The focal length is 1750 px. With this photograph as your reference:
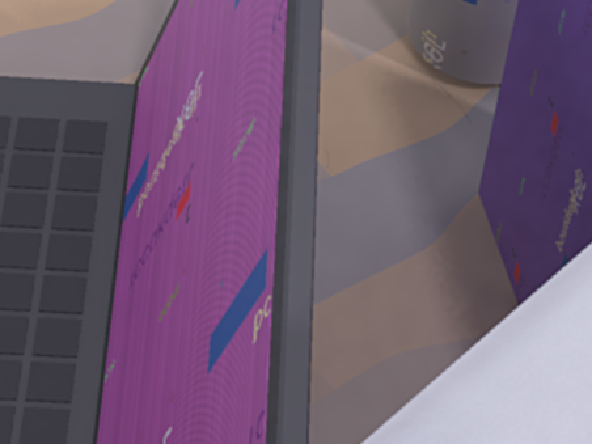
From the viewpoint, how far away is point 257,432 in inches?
16.49

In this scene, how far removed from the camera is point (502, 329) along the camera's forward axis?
38.4 centimetres

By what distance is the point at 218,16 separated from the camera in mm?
585

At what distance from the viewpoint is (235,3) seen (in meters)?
0.565

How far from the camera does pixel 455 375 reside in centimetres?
37.4

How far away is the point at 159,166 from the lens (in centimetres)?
61.5

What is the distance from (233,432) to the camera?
438 mm

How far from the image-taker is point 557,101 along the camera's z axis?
1.919 feet

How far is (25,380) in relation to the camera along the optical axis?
2.035 ft
